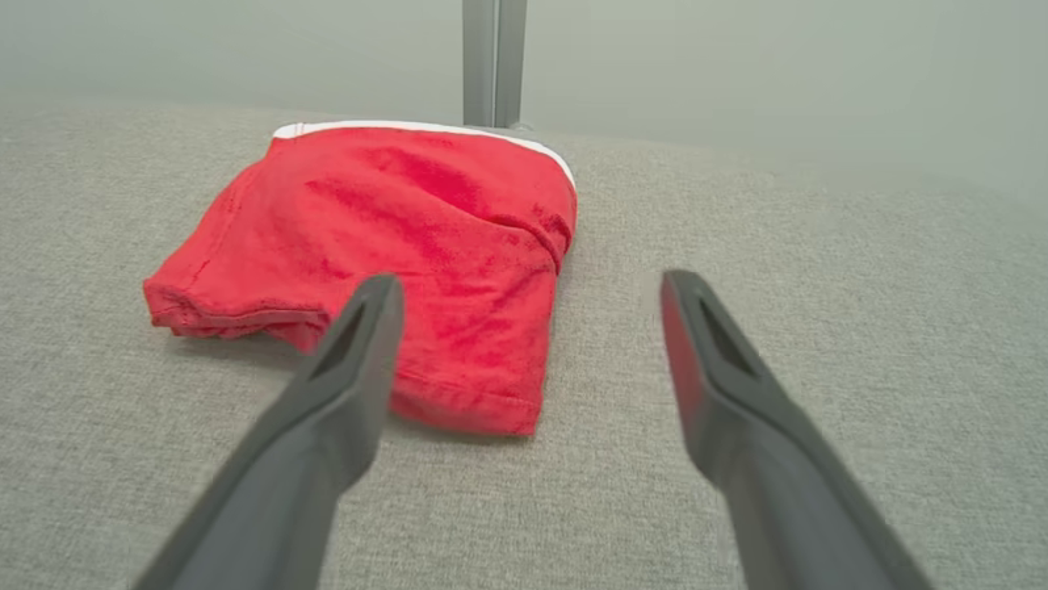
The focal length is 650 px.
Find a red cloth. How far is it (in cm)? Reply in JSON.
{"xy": [439, 209], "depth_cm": 26.9}
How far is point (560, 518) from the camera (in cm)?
21.3
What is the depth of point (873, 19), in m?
0.71
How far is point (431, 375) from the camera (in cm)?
22.4
